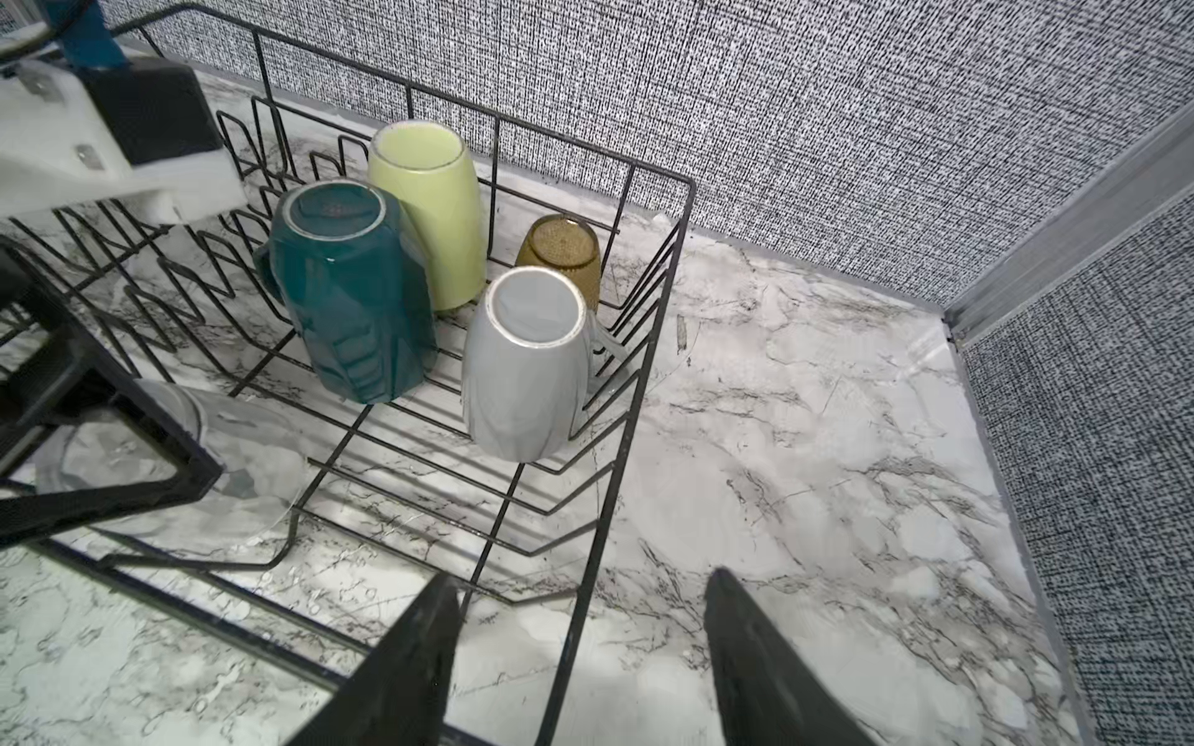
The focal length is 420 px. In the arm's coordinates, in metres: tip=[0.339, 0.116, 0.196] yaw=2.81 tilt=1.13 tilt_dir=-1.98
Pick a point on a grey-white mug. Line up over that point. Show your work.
Grey-white mug: pixel (536, 332)
Going straight down, the gripper lands at: (523, 661)
Offset right in the image ≈ -0.009 m, after correcting for the viewing angle (in raw pixels, the point is right of the landing spot)
Offset up in the image ≈ 0.119 m
Image right, in the arm's axes = (cos(yaw), sin(yaw)) = (cos(2.81), sin(2.81)) = (-0.946, 0.326)
Image up, in the arm's axes = (-sin(yaw), cos(yaw)) = (-0.326, -0.946)
Move = offset right * image right + offset up * image up = -0.009 * (-0.946, 0.326) + 0.119 * (-0.326, -0.946) = (-0.030, -0.116) m
Target = tip + move = (0.339, 0.116) + (-0.030, -0.116) = (0.309, 0.000) m
Length of the move = sqrt((-0.030)^2 + (-0.116)^2) = 0.120 m
Lined up before moving (within 0.02 m)? 0.120 >= 0.02, so no
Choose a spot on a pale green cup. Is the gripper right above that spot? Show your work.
Pale green cup: pixel (420, 164)
Going straight down, the gripper lands at: (523, 661)
Offset right in the image ≈ -0.088 m
Offset up in the image ≈ 0.233 m
Image right, in the arm's axes = (cos(yaw), sin(yaw)) = (cos(2.81), sin(2.81)) = (-0.946, 0.326)
Image up, in the arm's axes = (-sin(yaw), cos(yaw)) = (-0.326, -0.946)
Move = offset right * image right + offset up * image up = -0.088 * (-0.946, 0.326) + 0.233 * (-0.326, -0.946) = (0.007, -0.249) m
Target = tip + move = (0.339, 0.116) + (0.007, -0.249) = (0.346, -0.133) m
Length of the move = sqrt(0.007^2 + (-0.249)^2) = 0.249 m
Lined up (within 0.02 m)? 0.249 >= 0.02, so no
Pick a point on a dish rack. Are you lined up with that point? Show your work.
Dish rack: pixel (209, 301)
Going straight down, the gripper lands at: (523, 661)
Offset right in the image ≈ -0.263 m
Offset up in the image ≈ 0.221 m
Image right, in the arm's axes = (cos(yaw), sin(yaw)) = (cos(2.81), sin(2.81)) = (-0.946, 0.326)
Image up, in the arm's axes = (-sin(yaw), cos(yaw)) = (-0.326, -0.946)
Move = offset right * image right + offset up * image up = -0.263 * (-0.946, 0.326) + 0.221 * (-0.326, -0.946) = (0.177, -0.295) m
Target = tip + move = (0.339, 0.116) + (0.177, -0.295) = (0.516, -0.179) m
Length of the move = sqrt(0.177^2 + (-0.295)^2) = 0.344 m
Lined up (within 0.02 m)? 0.344 >= 0.02, so no
